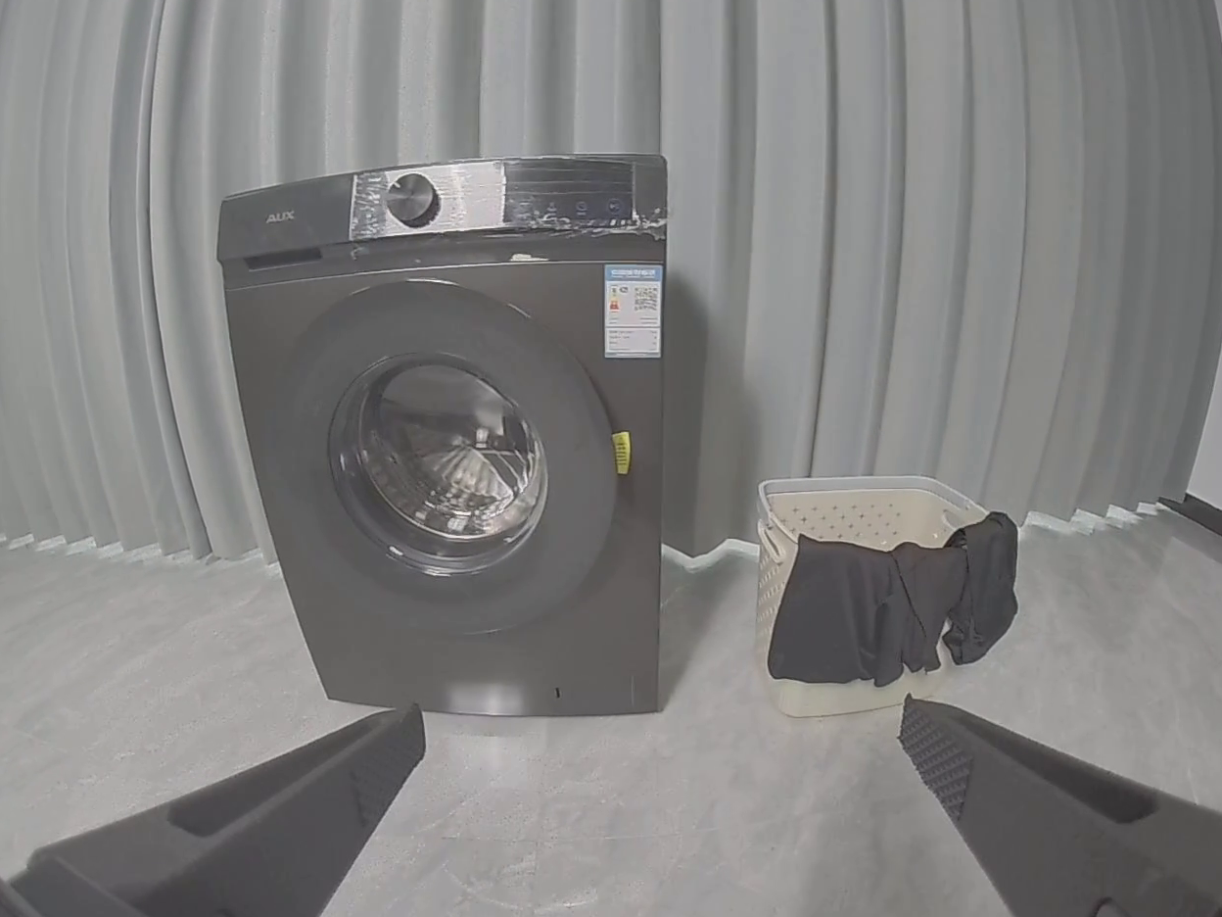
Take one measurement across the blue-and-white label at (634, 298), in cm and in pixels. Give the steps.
Actual span ≈ 11.0 cm
Endpoints: (634, 264), (634, 357)
Span in the image = 357 − 264 = 93 px
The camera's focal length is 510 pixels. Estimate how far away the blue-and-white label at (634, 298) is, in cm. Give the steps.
Distance = focal length × actual span ÷ span in the image = 510 × 11.0 ÷ 93 = 60.3 cm
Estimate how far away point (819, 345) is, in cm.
116.3
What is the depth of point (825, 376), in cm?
125.5
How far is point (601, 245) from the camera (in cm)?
55.9
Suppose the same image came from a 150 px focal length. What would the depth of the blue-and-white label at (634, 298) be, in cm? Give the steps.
Distance = focal length × actual span ÷ span in the image = 150 × 11.0 ÷ 93 = 17.7 cm
